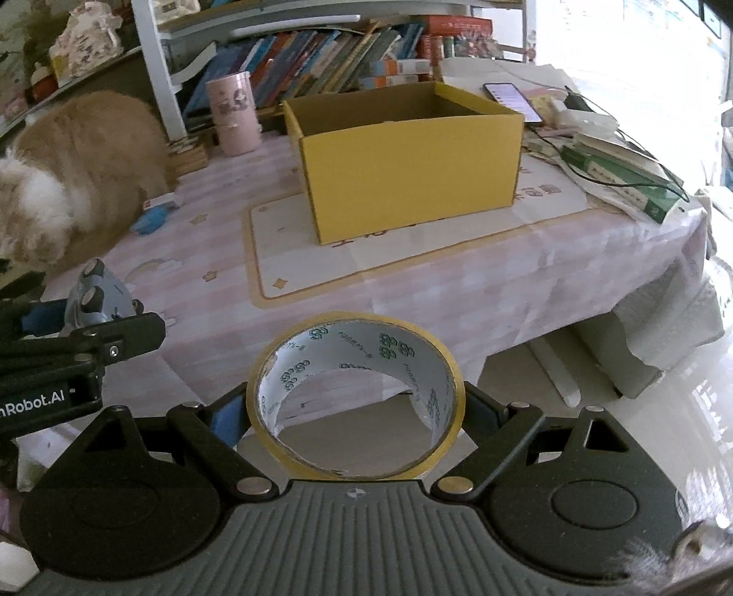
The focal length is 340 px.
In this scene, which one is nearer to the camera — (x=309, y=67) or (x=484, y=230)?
(x=484, y=230)

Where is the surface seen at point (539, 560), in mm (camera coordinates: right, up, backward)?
(28, -38, -35)

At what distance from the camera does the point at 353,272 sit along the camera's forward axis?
1.046 ft

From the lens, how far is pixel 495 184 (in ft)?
1.145

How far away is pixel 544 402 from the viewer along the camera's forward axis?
3.128ft

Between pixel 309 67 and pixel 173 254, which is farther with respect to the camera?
pixel 309 67

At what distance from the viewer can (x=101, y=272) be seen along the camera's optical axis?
0.473ft

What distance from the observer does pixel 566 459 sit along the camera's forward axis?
0.057 m

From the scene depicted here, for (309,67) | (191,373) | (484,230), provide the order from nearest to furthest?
(191,373) → (484,230) → (309,67)

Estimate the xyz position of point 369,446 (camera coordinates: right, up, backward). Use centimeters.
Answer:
(4.8, -41.5, -94.7)

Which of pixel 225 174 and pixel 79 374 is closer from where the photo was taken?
pixel 79 374

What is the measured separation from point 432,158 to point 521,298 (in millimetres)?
186

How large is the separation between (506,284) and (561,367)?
892 mm

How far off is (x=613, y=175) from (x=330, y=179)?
43.4cm

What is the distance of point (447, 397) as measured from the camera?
125 millimetres

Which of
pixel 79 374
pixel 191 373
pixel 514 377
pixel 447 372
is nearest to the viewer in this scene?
pixel 79 374

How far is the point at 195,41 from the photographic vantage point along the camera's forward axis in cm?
67.2

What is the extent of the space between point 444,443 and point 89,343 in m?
0.134

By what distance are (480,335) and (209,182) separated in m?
0.486

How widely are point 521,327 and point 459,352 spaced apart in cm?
9.6

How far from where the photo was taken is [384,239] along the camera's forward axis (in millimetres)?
349

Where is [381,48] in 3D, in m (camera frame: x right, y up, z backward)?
(0.071, 0.648, -0.692)

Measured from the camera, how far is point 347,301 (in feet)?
0.984
